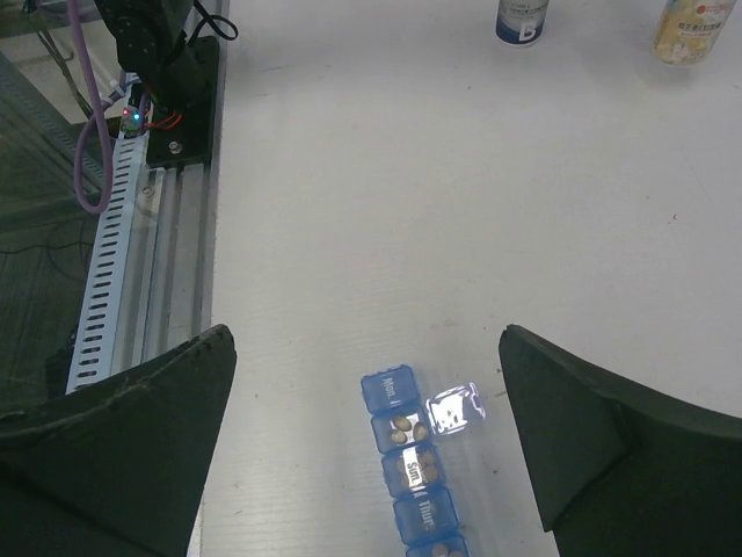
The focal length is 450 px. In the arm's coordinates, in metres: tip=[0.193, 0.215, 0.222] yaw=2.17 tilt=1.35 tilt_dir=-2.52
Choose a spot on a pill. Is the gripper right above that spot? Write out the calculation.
Pill: at (402, 424)
Where the gripper would land: (401, 426)
Error right in the image ≈ 0.001 m
Error up in the image ≈ 0.002 m
Image right, in the arm's axes = (cos(yaw), sin(yaw)) = (cos(2.17), sin(2.17)) = (-0.564, 0.826)
Image up, in the arm's axes = (-sin(yaw), cos(yaw)) = (-0.826, -0.564)
Move = error right × image right + error up × image up = 0.001 × (-0.564, 0.826) + 0.002 × (-0.826, -0.564) = (-0.002, 0.000) m
Goal = tip + move = (0.193, 0.215) + (-0.002, 0.000) = (0.191, 0.215) m
Length of the move = √((-0.002)² + 0.000²) = 0.002 m
Lined up (within 0.02 m)? 0.002 < 0.02, so yes
